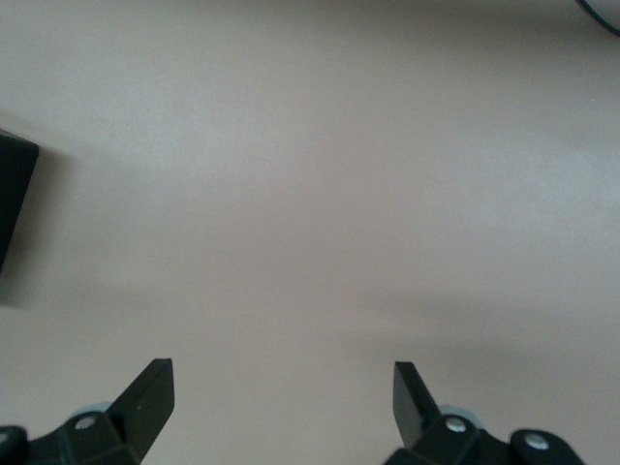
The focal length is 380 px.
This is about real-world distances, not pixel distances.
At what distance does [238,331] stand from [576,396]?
52.1 cm

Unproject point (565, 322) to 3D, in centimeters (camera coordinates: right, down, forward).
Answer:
(37.8, 13.2, 55.6)

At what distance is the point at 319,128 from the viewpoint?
54.1cm

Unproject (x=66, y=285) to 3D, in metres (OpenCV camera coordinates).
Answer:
(-0.373, 0.078, 0.563)

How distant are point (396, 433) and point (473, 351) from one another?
17.1 centimetres

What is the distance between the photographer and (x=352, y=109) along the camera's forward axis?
538 mm

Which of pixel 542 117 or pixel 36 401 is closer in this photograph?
pixel 542 117

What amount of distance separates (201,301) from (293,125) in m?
0.294

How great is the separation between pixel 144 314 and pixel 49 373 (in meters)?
0.179

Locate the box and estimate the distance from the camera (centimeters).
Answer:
(14, 194), 52.4 centimeters

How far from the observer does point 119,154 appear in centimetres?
54.8

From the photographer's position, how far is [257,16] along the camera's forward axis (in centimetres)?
53.1

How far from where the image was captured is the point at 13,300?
0.566 metres

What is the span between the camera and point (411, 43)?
530 mm

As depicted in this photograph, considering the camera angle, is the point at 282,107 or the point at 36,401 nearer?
the point at 282,107

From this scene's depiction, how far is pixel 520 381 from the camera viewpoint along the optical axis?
563 mm

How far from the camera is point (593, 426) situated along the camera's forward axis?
0.565m
